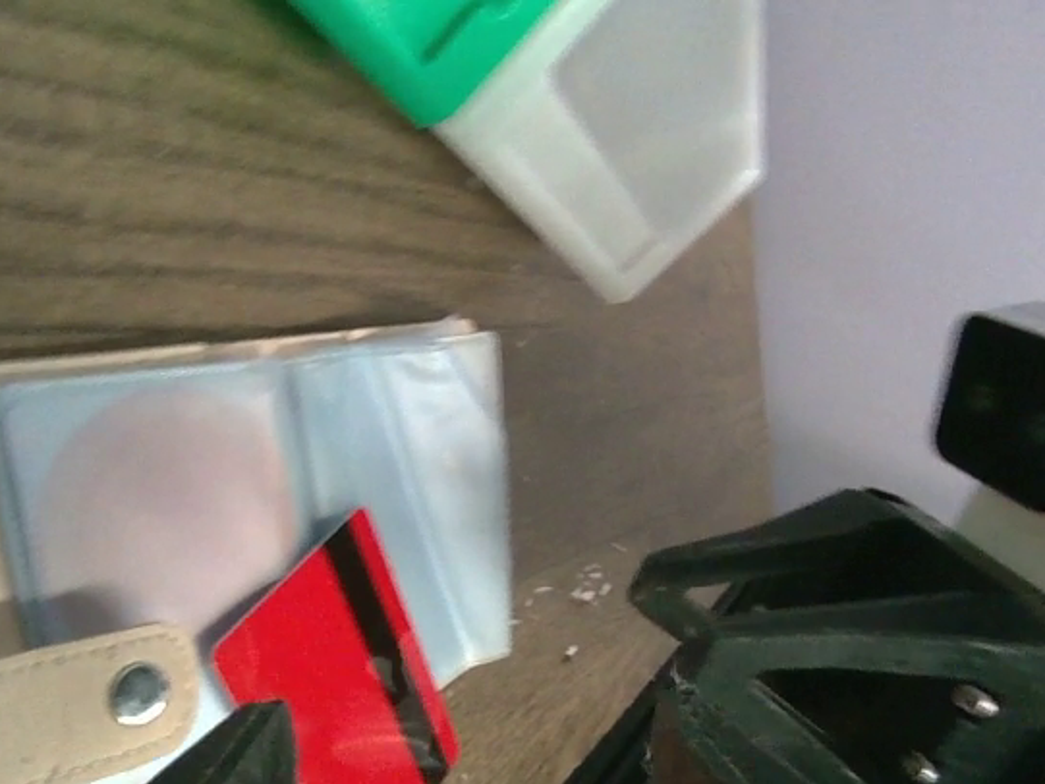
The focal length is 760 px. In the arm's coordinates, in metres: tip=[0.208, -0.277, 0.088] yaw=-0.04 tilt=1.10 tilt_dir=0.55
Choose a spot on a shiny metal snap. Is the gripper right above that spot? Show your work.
Shiny metal snap: at (141, 686)
Spot straight below the gripper: (172, 695)
Error right in the image ≈ -0.005 m
Error up in the image ≈ 0.003 m
Image right, in the arm's axes = (cos(yaw), sin(yaw)) = (cos(-0.04), sin(-0.04)) = (0.999, -0.040)
Image up, in the arm's axes = (-sin(yaw), cos(yaw)) = (0.040, 0.999)
Move = error right × image right + error up × image up = -0.005 × (0.999, -0.040) + 0.003 × (0.040, 0.999) = (-0.005, 0.003) m
Goal = tip + move = (0.208, -0.277) + (-0.005, 0.003) = (0.203, -0.274) m
Length of the move = √((-0.005)² + 0.003²) = 0.006 m
Lined up (within 0.02 m)? 0.006 < 0.02, so yes
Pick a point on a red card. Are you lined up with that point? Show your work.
Red card: at (327, 645)
Spot straight below the gripper: (172, 695)
Error right in the image ≈ 0.048 m
Error up in the image ≈ 0.002 m
Image right, in the arm's axes = (cos(yaw), sin(yaw)) = (cos(-0.04), sin(-0.04)) = (0.999, -0.040)
Image up, in the arm's axes = (-sin(yaw), cos(yaw)) = (0.040, 0.999)
Move = error right × image right + error up × image up = 0.048 × (0.999, -0.040) + 0.002 × (0.040, 0.999) = (0.048, 0.000) m
Goal = tip + move = (0.208, -0.277) + (0.048, 0.000) = (0.256, -0.277) m
Length of the move = √(0.048² + 0.000²) = 0.048 m
Lined up (within 0.02 m)? 0.048 ≥ 0.02, so no
